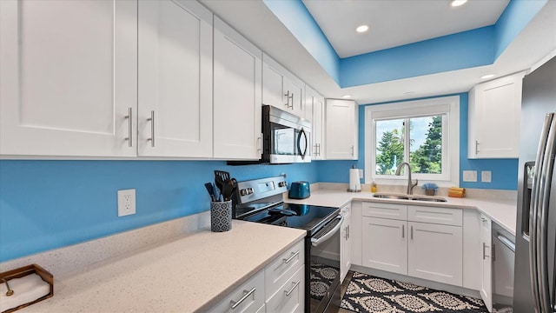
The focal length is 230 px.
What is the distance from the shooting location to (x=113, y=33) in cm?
81

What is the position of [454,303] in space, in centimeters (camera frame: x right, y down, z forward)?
(166, 137, 217)

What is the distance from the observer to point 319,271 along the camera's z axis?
5.29ft

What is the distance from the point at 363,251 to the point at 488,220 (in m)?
1.21

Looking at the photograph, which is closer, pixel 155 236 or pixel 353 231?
pixel 155 236

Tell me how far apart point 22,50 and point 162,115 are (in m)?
0.42

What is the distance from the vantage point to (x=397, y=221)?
2.52 metres

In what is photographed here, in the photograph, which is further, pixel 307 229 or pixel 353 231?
pixel 353 231

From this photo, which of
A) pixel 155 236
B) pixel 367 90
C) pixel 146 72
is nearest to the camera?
pixel 146 72

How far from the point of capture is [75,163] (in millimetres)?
958

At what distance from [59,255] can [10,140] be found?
1.80 feet

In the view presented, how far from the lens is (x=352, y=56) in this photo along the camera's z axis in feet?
8.48

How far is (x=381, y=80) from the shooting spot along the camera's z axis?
2.41m

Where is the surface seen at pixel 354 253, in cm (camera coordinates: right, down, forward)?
(89, 114, 271)

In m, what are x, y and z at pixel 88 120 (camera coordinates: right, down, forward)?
(-0.61, -0.12, 0.74)

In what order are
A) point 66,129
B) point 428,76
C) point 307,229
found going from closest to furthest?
1. point 66,129
2. point 307,229
3. point 428,76

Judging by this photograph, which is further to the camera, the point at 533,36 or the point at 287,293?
the point at 533,36

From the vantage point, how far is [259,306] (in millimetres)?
1011

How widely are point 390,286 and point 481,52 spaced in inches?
93.9

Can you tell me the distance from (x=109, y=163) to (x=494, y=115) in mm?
3197

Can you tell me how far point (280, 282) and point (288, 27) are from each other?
1.49 metres

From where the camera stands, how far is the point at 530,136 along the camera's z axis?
1.01 meters

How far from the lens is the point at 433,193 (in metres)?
2.83
